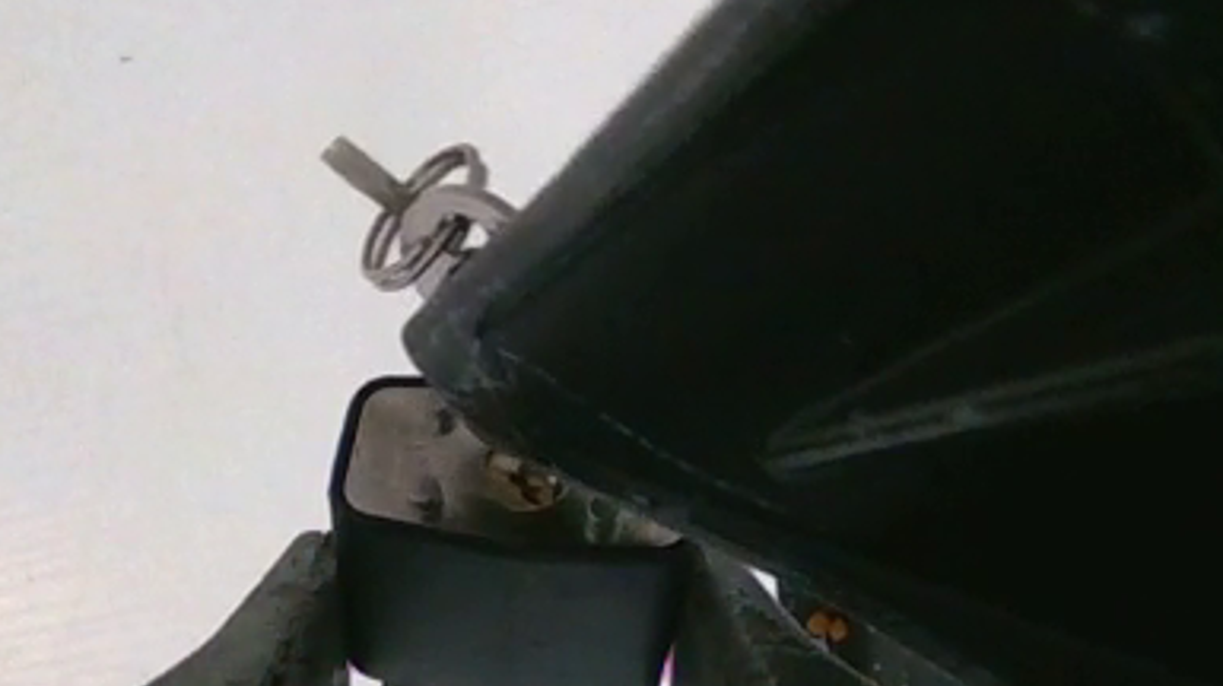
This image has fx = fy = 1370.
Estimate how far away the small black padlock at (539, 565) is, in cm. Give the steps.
Actual size ≈ 3.2 cm
Edge pixels: (332, 513), (677, 600)
Size in the image = sqrt((677 - 332)^2 + (600 - 513)^2) = 356 px
Depth = focal length * actual size / size in the image = 1370 * 3.2 / 356 = 12.3 cm
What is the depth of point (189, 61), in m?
0.28
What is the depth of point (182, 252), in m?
0.30
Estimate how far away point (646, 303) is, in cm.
8.9
